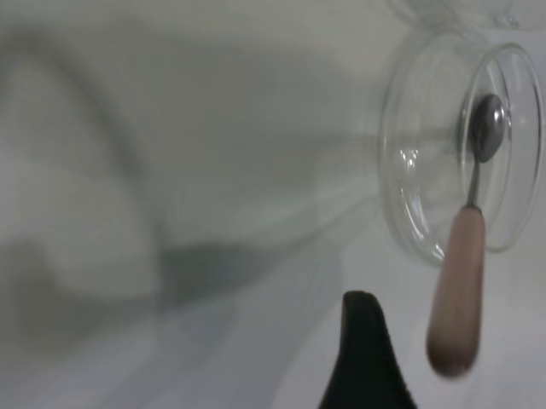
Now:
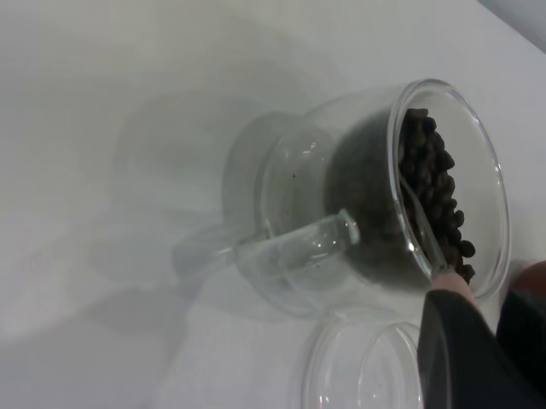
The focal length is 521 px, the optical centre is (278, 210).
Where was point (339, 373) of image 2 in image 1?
[426, 116]
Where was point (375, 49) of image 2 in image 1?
out of view
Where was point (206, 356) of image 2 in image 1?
[284, 36]
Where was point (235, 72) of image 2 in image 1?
out of view
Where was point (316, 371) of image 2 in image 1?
[402, 104]
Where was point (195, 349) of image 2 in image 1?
[271, 21]
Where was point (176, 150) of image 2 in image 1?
out of view
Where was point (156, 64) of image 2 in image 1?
out of view
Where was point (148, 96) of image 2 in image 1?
out of view
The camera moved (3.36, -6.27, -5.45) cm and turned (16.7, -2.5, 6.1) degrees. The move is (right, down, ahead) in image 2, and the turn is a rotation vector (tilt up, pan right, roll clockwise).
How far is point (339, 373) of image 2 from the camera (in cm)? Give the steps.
Same point in image 1: (426, 116)
Lens distortion: small
With the camera's turn undone = (426, 116) rotated by (-16.7, 2.5, -6.1) degrees = (446, 252)
Disparity in y = 252 - 373 = -121 px
Pixels from centre = 252 - 210 = 42 px
Depth = (focal length · move down - pixels from centre · move ahead) / disparity = (521 · (-6.27) - 42 · (-5.45)) / (-121) = (-3266.67 - (-228.9)) / (-121) = -3037.77 / (-121) = 25.1 cm
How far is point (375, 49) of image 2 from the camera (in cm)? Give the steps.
Same point in image 1: out of view, so can't triangulate
Depth ≈ 33.4 cm
